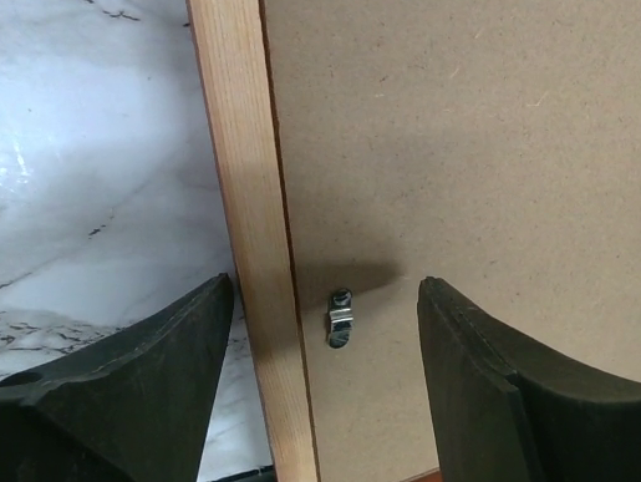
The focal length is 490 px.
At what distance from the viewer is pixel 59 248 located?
5.30 inches

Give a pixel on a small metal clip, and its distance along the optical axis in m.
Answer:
(339, 319), 0.163 m

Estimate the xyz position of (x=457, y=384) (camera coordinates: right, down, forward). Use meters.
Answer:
(0.029, 0.030, 0.102)

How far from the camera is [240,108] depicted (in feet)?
0.378

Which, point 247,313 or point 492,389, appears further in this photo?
point 247,313

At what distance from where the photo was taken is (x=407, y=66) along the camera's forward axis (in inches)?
5.25

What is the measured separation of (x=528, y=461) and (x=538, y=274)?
0.138m

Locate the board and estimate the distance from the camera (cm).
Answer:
[505, 112], 14.9 cm

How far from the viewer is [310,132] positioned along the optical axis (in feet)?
0.438

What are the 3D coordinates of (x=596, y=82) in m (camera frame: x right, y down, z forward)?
(0.092, -0.053, 0.155)

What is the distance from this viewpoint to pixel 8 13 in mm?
108

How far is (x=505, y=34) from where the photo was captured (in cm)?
13.7

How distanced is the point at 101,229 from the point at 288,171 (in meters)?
0.053

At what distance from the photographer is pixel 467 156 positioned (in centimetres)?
15.2

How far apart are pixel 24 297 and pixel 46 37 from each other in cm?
6.9

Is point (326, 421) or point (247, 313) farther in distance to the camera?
point (326, 421)

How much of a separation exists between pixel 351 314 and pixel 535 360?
87 millimetres

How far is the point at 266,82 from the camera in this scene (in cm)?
11.4

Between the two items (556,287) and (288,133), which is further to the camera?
(556,287)
